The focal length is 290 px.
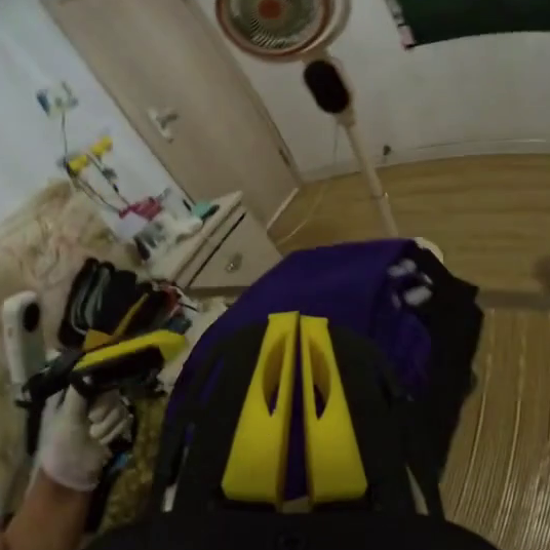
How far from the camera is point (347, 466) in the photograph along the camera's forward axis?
0.187 ft

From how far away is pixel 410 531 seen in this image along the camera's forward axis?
0.117 ft

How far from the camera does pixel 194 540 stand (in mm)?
38

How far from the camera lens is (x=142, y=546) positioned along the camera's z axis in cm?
3.6

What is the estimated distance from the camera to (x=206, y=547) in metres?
0.04

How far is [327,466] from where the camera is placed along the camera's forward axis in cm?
5.8

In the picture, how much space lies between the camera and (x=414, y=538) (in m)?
0.03

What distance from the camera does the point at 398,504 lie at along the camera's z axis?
4.6cm

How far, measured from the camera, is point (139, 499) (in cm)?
32.2
